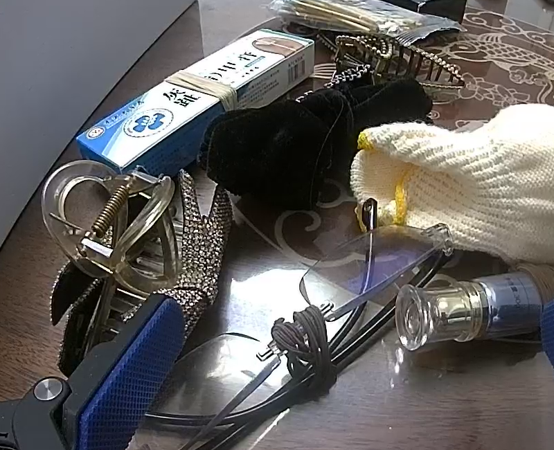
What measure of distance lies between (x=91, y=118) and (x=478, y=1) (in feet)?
1.239

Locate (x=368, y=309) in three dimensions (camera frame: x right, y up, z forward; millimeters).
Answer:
(33, -31, 151)

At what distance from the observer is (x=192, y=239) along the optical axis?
148 mm

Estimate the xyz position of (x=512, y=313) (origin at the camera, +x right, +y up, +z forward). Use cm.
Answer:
(7.5, -3.1, 12.2)

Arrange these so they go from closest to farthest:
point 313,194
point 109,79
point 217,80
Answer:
point 313,194, point 217,80, point 109,79

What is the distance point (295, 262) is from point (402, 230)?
4.4 cm

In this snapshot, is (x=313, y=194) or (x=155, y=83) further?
(x=155, y=83)

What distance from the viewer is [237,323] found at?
15.1 centimetres

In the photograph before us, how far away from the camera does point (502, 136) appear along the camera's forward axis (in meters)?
0.133

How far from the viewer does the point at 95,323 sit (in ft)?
0.423

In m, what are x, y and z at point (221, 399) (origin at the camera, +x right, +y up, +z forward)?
(-0.020, -0.057, 0.132)

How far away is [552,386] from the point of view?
0.123 m

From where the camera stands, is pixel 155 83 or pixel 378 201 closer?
pixel 378 201

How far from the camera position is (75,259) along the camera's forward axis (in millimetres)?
123

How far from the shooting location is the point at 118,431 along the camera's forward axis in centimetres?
7.7

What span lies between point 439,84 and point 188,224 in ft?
0.577

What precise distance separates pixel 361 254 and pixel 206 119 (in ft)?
0.312

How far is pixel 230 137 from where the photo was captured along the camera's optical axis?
0.509 ft

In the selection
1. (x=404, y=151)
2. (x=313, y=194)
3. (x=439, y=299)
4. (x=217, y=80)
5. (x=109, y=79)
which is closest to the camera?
(x=439, y=299)

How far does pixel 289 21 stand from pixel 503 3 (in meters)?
0.254

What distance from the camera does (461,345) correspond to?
0.138 meters

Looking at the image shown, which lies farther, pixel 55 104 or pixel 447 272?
pixel 55 104

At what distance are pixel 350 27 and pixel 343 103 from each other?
0.098 metres
